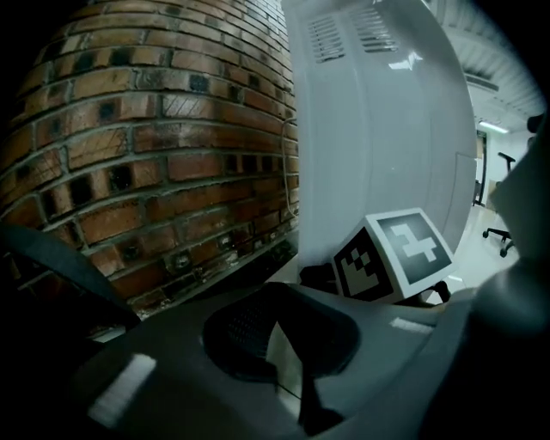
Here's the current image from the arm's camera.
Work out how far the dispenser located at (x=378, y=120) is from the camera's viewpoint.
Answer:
11.6 cm
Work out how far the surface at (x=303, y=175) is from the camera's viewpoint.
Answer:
21.5 cm
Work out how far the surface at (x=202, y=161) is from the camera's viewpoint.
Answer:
22.8 cm
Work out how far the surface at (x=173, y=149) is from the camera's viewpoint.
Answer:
18.0 cm
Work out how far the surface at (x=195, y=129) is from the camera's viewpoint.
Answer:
19.9 cm
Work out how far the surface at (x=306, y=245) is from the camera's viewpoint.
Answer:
25.7 cm
